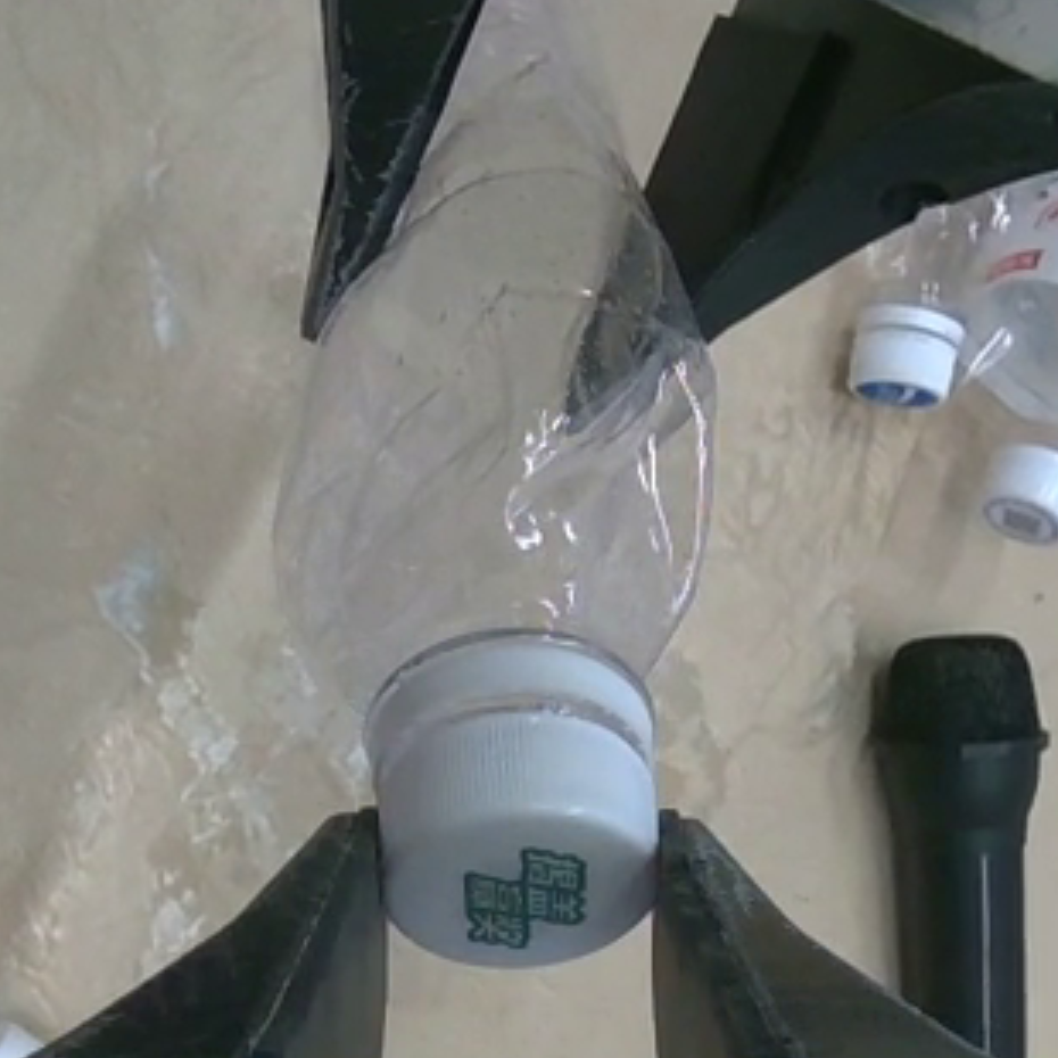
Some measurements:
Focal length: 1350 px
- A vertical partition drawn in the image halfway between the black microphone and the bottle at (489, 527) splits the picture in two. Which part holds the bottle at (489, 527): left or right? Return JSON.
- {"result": "left"}
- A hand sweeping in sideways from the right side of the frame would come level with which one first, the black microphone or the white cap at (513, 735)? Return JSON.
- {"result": "the black microphone"}
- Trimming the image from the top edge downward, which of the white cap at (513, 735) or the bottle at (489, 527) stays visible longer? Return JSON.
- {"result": "the white cap"}
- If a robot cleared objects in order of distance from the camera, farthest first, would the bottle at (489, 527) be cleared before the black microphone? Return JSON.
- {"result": "no"}
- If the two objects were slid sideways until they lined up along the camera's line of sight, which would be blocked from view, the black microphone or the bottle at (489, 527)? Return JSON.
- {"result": "the black microphone"}
